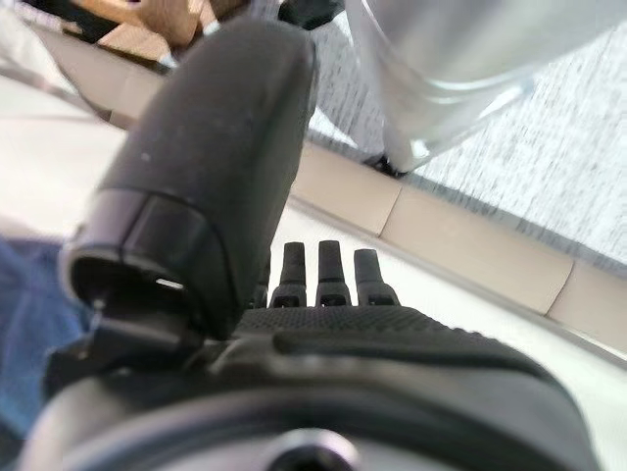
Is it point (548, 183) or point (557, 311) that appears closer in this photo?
point (557, 311)

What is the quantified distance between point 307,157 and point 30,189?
1.088ft

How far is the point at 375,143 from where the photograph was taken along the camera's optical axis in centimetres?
61.4

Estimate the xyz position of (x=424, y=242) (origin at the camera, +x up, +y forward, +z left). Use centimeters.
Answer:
(-1.2, 37.8, -17.3)

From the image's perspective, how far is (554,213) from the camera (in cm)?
53.1

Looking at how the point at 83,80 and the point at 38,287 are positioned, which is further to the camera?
the point at 83,80

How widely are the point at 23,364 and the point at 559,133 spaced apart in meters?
0.77

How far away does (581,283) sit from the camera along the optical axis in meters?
0.36

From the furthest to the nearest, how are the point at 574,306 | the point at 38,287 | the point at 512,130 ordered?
1. the point at 512,130
2. the point at 574,306
3. the point at 38,287

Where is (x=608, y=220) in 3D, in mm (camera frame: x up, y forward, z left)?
(24, 515, -565)

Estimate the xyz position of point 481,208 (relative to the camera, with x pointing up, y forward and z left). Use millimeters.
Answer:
(47, 554, -358)

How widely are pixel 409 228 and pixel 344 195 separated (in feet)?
0.30

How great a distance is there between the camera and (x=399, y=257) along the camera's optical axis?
359 mm

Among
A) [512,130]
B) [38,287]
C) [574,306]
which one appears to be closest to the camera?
[38,287]

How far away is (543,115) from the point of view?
19.93 inches

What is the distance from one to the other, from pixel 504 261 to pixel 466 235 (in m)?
0.05

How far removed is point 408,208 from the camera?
15.02 inches

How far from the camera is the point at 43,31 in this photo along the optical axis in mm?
494

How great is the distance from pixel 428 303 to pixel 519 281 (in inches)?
5.44

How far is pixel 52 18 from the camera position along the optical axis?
543 millimetres

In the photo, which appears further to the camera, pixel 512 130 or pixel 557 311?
pixel 512 130

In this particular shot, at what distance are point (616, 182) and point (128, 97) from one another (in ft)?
2.77

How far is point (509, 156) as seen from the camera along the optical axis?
529 mm
